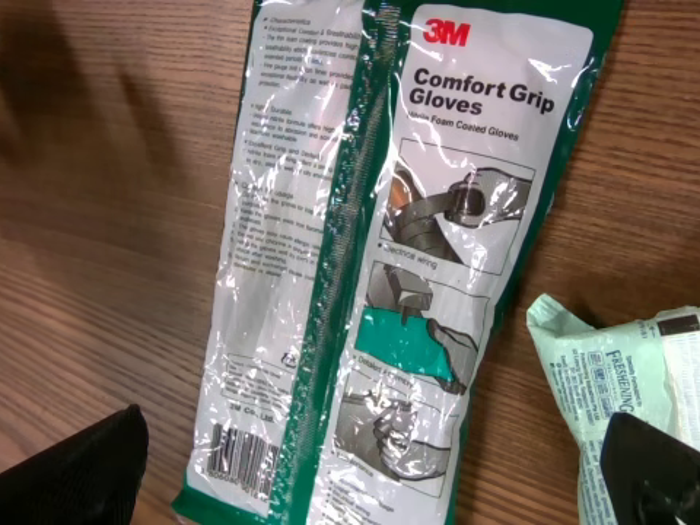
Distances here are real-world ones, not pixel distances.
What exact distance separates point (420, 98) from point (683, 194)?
0.095 metres

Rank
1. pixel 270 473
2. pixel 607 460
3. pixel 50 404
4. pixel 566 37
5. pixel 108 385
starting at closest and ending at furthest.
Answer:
pixel 607 460 < pixel 566 37 < pixel 270 473 < pixel 108 385 < pixel 50 404

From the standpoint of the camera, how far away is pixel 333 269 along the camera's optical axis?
0.195 m

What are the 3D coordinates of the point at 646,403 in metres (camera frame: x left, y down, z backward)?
(-0.090, 0.043, -0.139)

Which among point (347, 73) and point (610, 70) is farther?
point (347, 73)

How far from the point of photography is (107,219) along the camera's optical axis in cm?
26.7

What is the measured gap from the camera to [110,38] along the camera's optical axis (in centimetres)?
24.4

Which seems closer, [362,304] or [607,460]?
[607,460]

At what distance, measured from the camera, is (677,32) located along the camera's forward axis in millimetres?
145

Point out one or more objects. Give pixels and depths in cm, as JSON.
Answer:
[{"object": "barcode", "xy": [236, 470], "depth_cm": 23.4}]

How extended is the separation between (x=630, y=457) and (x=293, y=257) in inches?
5.81

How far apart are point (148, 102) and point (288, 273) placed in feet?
0.387

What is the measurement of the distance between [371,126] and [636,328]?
0.115 m

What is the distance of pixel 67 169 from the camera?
0.897 feet

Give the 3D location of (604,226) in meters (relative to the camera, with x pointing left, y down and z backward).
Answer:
(-0.091, -0.013, -0.163)

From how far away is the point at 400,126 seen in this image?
175mm

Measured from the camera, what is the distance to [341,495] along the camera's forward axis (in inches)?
8.20

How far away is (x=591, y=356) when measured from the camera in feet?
0.472
